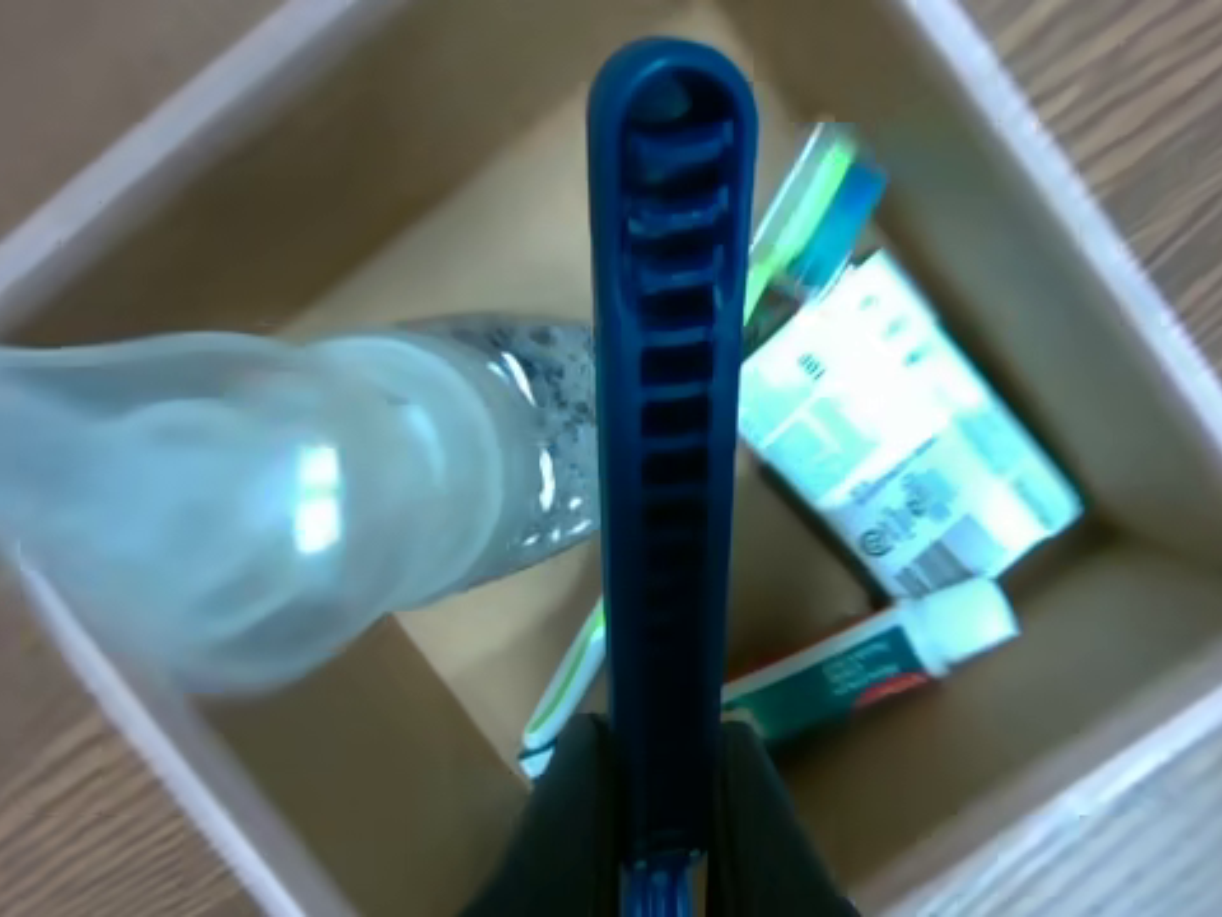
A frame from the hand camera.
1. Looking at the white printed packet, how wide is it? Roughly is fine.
2 inches
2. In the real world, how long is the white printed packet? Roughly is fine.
3 inches
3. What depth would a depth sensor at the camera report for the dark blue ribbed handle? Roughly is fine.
2 inches
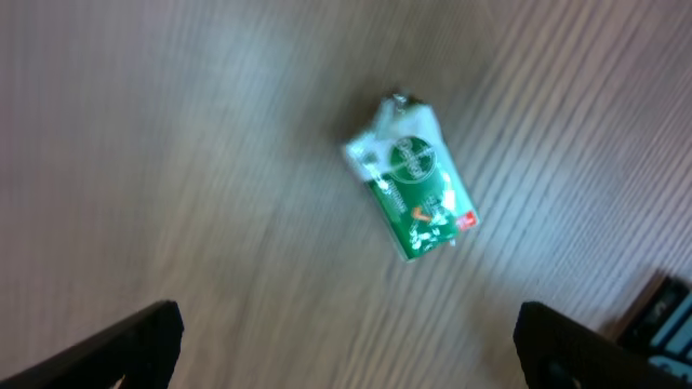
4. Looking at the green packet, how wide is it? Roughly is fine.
2 inches
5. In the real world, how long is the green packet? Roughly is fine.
4 inches
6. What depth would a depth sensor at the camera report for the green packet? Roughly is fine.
8 inches
